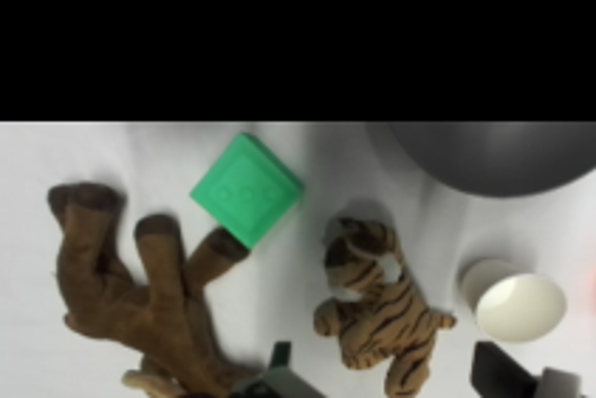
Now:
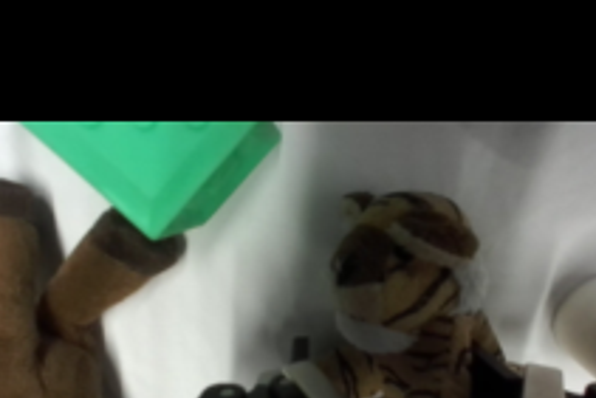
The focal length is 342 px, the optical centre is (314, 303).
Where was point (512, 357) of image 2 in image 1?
[436, 305]
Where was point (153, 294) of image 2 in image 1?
[233, 273]
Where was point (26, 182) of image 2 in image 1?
[167, 213]
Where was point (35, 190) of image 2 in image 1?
[171, 217]
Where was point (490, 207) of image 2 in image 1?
[418, 222]
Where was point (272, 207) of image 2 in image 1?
[299, 224]
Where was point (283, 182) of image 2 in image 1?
[305, 210]
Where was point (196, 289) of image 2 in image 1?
[257, 269]
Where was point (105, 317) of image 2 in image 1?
[206, 286]
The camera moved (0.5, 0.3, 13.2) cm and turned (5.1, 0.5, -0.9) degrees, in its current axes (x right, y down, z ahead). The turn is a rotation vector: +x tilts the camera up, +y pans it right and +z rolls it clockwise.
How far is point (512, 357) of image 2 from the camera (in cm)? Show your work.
Match in image 1: (436, 305)
Lens distortion: small
Corrected for the turn = (436, 305) rotated by (-5.1, -0.5, 0.9) degrees = (433, 337)
Parallax in x = 433 - 512 = -79 px
Pixels from centre = 433 - 314 = 119 px
Depth = (focal length * move right - pixels from centre * move ahead) / parallax = (342 * 0.5 - 119 * 13.2) / (-79) = (171 - 1570.8) / (-79) = -1399.8 / (-79) = 17.7 cm
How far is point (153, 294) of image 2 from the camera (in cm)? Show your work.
Match in image 1: (233, 273)
Lens distortion: small
Corrected for the turn = (233, 273) rotated by (-5.1, -0.5, 0.9) degrees = (230, 302)
Parallax in x = 230 - 153 = 77 px
Pixels from centre = 230 - 314 = -84 px
Depth = (focal length * move right - pixels from centre * move ahead) / parallax = (342 * 0.5 - (-84) * 13.2) / 77 = (171 - (-1108.8)) / 77 = 1279.8 / 77 = 16.6 cm
